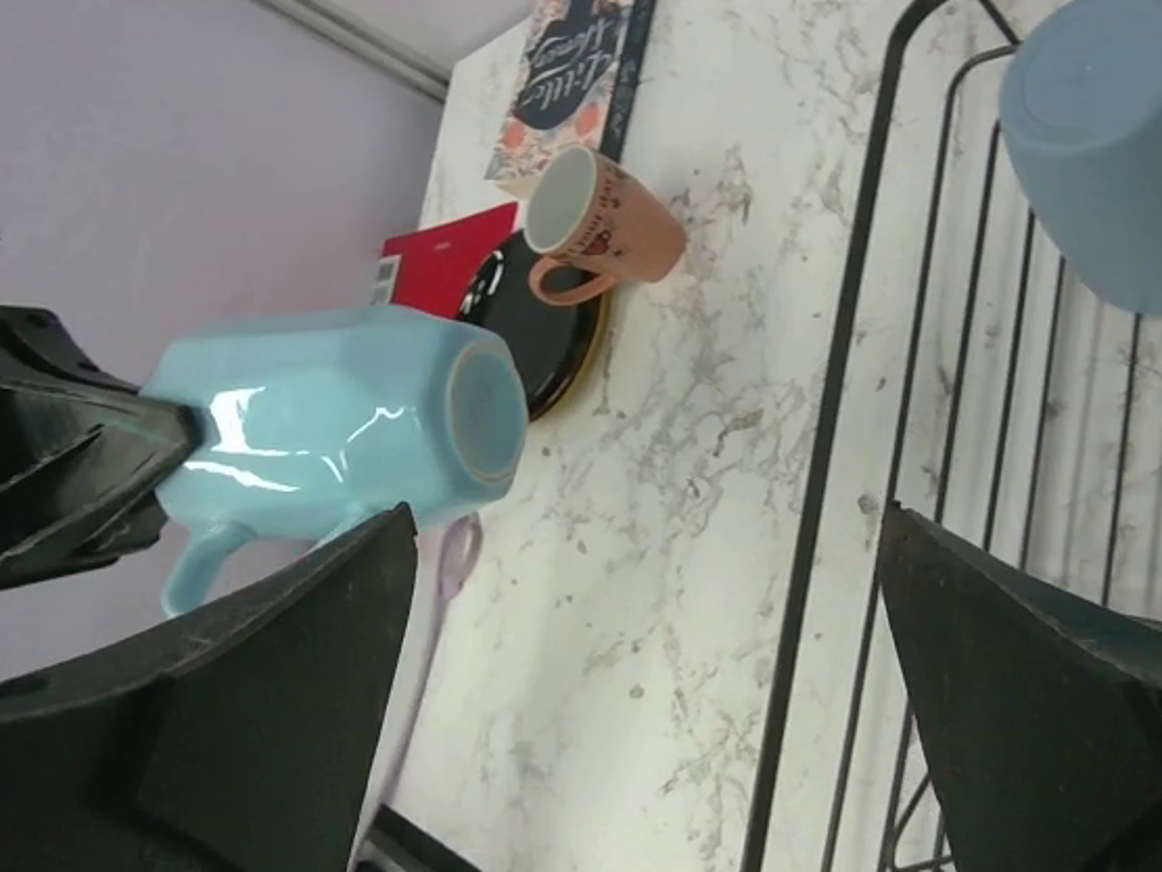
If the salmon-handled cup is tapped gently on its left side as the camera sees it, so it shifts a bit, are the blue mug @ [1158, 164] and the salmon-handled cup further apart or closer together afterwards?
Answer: closer together
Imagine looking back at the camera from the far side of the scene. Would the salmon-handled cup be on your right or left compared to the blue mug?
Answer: right
